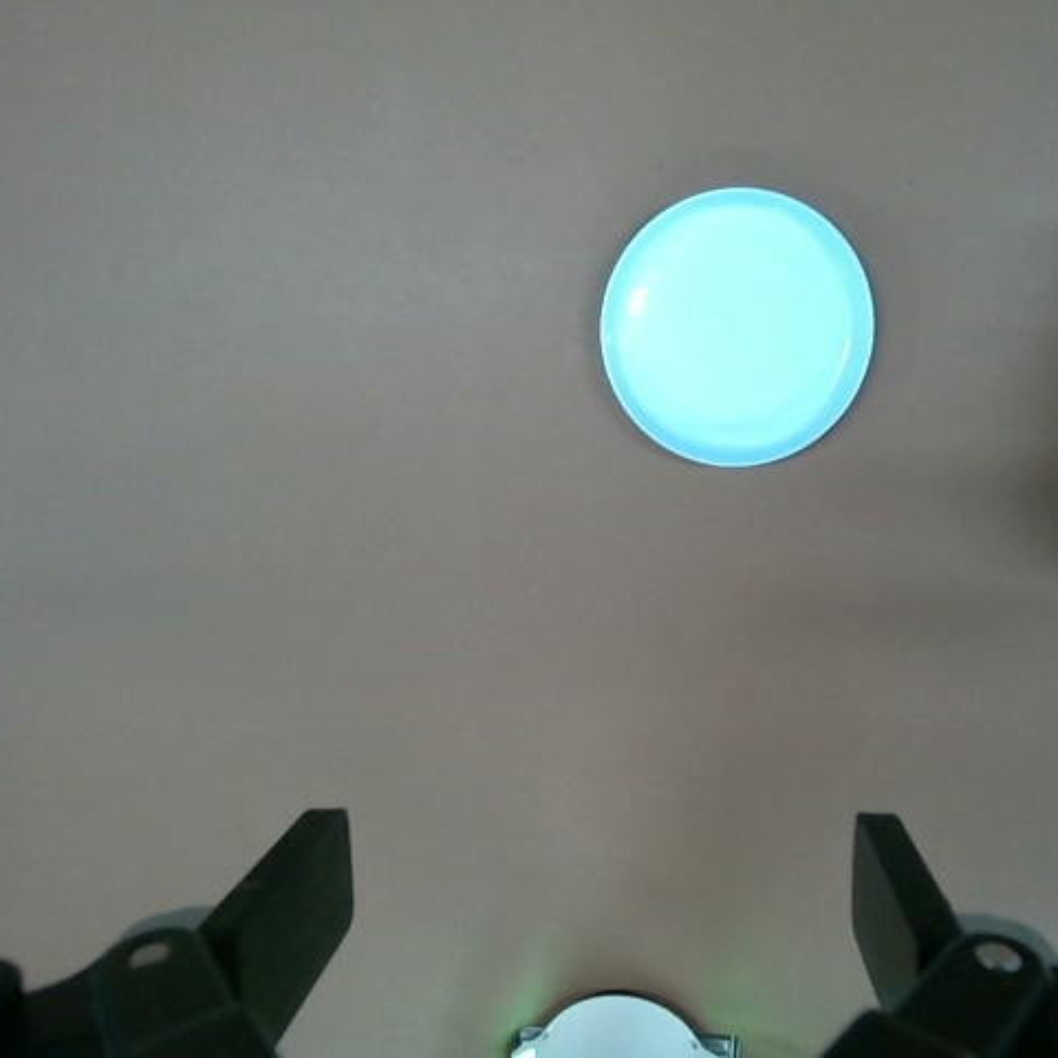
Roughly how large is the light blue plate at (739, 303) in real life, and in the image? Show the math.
Physical size ~ 18.5 cm
Opposite edges: (639, 425), (834, 230)
Size in pixels = sqrt((834 - 639)**2 + (425 - 230)**2) = 276 px
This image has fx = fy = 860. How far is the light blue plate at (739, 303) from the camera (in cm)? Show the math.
Distance from the camera = focal length * physical size / size in pixels = 860 * 18.5 / 276 = 57.6 cm
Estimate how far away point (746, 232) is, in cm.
57.8
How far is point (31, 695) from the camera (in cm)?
69.0
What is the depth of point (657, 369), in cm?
60.1
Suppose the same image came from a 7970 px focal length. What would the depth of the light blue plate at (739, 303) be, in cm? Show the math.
Distance from the camera = focal length * physical size / size in pixels = 7970 * 18.5 / 276 = 534.2 cm
